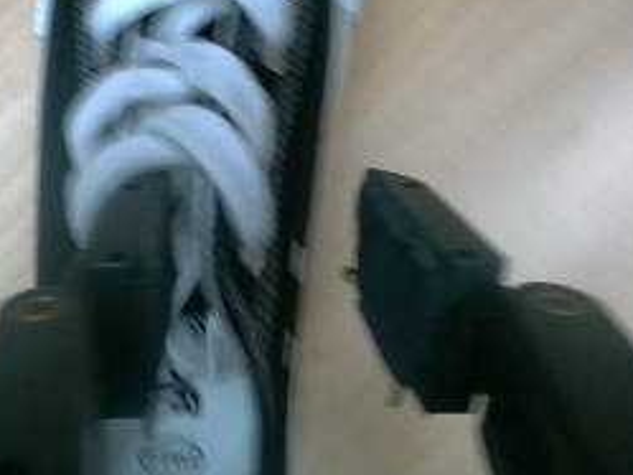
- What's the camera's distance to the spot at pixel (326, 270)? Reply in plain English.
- Estimated at 17.4 cm.
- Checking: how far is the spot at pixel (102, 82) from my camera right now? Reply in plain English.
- The camera is 12.2 cm from the spot at pixel (102, 82).
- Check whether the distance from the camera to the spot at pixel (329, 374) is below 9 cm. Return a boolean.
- False
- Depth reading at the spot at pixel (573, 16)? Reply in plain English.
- The depth is 17.5 cm.
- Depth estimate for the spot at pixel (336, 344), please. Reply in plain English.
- 17.4 cm from the camera.
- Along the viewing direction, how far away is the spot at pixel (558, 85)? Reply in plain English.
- That's 17.5 cm.
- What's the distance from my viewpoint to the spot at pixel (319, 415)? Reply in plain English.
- 17.4 cm from the camera.
